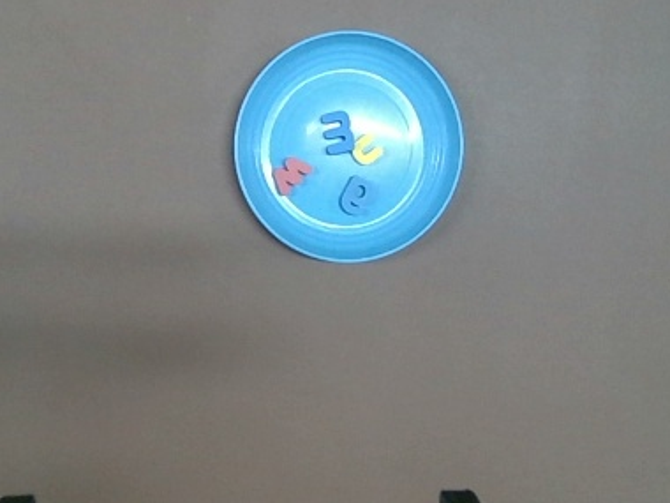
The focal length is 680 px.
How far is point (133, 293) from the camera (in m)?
0.62
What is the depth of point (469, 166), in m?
0.61
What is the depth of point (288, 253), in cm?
62.1
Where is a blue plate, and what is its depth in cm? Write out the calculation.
Location: (349, 126)
Edges: (349, 32), (349, 262)
Size in pixels = 262 - 32 = 230 px
Actual size ~ 19.7 cm
Distance from the camera = focal length * actual size / size in pixels = 680 * 19.7 / 230 = 58.2 cm
